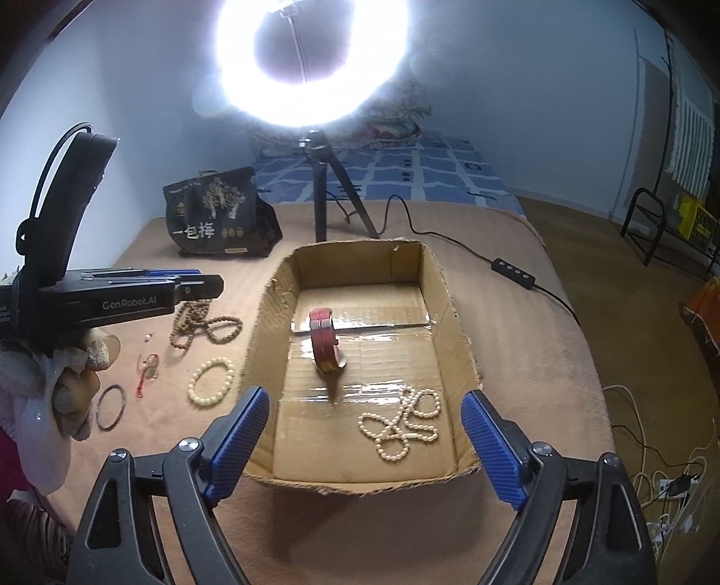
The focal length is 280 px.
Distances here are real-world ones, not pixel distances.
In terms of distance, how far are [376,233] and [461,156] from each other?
0.778 metres

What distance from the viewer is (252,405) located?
9.8 cm

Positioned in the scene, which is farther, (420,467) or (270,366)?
(270,366)

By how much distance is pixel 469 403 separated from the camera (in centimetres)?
10.7

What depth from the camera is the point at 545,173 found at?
1280 millimetres

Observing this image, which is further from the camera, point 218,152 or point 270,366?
point 218,152

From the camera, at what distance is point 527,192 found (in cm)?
140.8

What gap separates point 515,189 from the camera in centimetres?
142.3

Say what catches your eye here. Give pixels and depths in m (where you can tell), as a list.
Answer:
- red-strapped watch (325, 344): 0.230 m
- ring light (311, 63)
- red cord charm (146, 374)
- black tripod (322, 198): 0.371 m
- tan bedcover (518, 324): 0.300 m
- thin dark bangle (110, 407)

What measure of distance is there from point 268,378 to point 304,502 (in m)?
0.116

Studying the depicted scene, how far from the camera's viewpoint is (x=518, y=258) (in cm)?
40.0

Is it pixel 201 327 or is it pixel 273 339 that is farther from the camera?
pixel 201 327

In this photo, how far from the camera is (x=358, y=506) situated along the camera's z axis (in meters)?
0.181

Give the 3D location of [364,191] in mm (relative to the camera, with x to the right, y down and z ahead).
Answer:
(6, -299, 640)

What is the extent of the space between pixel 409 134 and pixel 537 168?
3.158 feet

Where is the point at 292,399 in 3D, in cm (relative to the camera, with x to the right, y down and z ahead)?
(-6.6, 8.2, 24.9)

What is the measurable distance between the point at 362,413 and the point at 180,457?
187 millimetres

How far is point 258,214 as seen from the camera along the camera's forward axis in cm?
39.5
